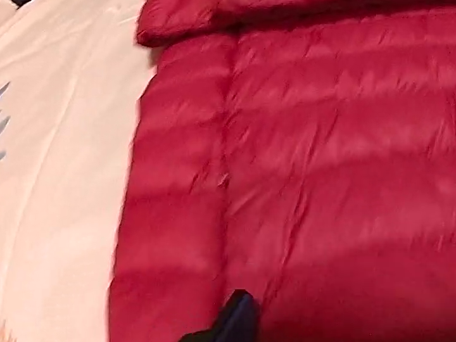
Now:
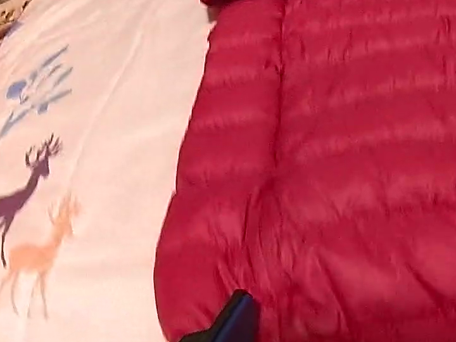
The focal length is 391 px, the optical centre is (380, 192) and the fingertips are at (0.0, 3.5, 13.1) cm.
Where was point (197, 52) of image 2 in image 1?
[130, 115]
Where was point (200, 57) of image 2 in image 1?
[133, 124]
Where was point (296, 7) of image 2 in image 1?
[246, 61]
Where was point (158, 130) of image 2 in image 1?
[85, 242]
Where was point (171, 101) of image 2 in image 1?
[100, 189]
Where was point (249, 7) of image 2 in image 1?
[191, 53]
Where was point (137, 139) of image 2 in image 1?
[63, 251]
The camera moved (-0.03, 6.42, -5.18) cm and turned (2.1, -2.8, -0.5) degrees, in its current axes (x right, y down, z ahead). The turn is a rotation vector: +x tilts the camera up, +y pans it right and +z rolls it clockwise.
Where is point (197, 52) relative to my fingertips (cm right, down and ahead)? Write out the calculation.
In image 1: (130, 115)
Lens distortion: too large to triangulate
Estimated depth ≈ 25.3 cm
Right of the camera ≈ -13.5 cm
Down from the camera ≈ -10.3 cm
Offset = (right, down, depth) - fingertips = (-13.5, -10.3, 25.3) - (0.0, 3.5, 13.1) = (-13.5, -13.8, 12.2) cm
Is that point where the fingertips would close? no
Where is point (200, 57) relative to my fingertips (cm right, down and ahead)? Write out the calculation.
In image 1: (133, 124)
Lens distortion: too large to triangulate
Estimated depth ≈ 24.8 cm
Right of the camera ≈ -12.9 cm
Down from the camera ≈ -9.7 cm
Offset = (right, down, depth) - fingertips = (-12.9, -9.7, 24.8) - (0.0, 3.5, 13.1) = (-12.9, -13.2, 11.7) cm
Is that point where the fingertips would close? no
